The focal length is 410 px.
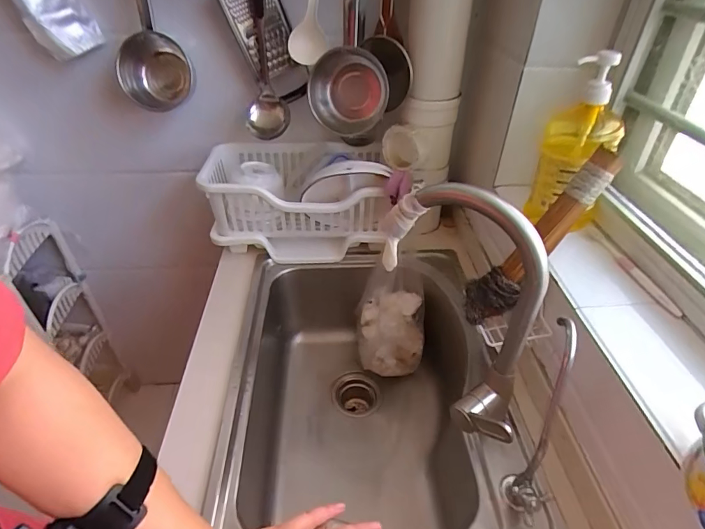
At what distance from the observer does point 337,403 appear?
2.938 ft

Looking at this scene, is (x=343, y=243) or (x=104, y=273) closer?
(x=343, y=243)

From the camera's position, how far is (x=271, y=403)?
3.043 ft

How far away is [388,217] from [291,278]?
42.8cm

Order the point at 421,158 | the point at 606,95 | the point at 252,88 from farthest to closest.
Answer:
the point at 252,88 > the point at 421,158 > the point at 606,95

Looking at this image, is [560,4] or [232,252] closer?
[560,4]

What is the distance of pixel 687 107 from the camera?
62.2 cm

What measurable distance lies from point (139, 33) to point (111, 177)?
1.293 feet

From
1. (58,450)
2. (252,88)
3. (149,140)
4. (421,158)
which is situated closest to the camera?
(58,450)

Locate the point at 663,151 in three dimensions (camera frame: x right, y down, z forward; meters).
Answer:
(0.508, -0.185, 0.670)

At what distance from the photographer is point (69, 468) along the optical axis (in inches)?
11.73

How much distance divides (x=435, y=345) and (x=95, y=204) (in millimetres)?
971

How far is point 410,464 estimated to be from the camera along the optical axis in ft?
2.469

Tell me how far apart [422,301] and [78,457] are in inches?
26.34

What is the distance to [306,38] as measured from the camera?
80.7 cm

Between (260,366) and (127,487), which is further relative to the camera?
(260,366)

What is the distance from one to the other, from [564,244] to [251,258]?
62.5 centimetres

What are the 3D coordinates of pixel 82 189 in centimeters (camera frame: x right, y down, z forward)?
(-72.0, -20.0, 109.2)

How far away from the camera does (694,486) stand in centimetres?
32.9

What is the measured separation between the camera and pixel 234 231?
884 mm

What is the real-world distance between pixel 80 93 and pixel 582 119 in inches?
41.24

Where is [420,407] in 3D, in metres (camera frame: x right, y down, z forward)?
(0.137, 0.286, 0.823)

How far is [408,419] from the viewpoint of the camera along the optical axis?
0.816m
